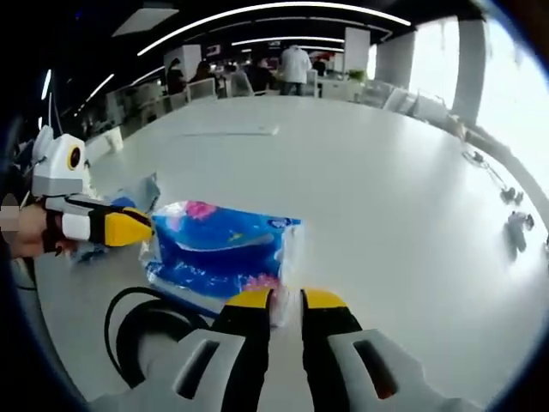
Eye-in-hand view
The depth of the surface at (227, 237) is 0.15 meters.
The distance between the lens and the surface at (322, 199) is 0.21 meters.
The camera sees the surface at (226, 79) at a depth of 2.53 meters.
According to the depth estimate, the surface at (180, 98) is 2.41 meters from the camera.
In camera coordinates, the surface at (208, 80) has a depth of 2.03 meters.
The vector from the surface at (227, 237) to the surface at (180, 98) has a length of 3.48 meters.
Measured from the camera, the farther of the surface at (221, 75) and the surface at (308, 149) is the surface at (221, 75).
